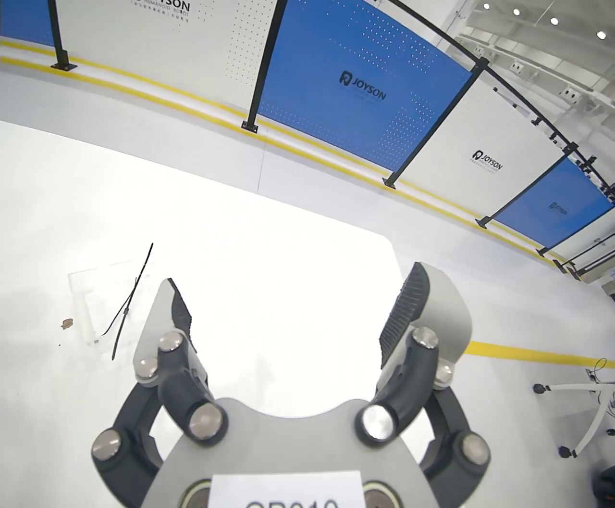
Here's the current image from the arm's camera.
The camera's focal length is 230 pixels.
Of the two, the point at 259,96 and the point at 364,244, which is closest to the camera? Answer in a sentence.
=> The point at 364,244 is closer to the camera.
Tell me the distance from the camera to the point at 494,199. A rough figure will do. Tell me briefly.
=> Close to 2.6 m.
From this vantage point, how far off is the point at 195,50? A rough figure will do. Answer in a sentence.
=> Its depth is about 1.3 m.
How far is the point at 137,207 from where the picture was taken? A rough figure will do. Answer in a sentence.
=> It's roughly 0.4 m from the lens.
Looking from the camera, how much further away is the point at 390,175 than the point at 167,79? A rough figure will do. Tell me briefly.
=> Looks like 1.0 m.
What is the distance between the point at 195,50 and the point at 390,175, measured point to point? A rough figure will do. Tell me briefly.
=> Straight line: 1.9 m.
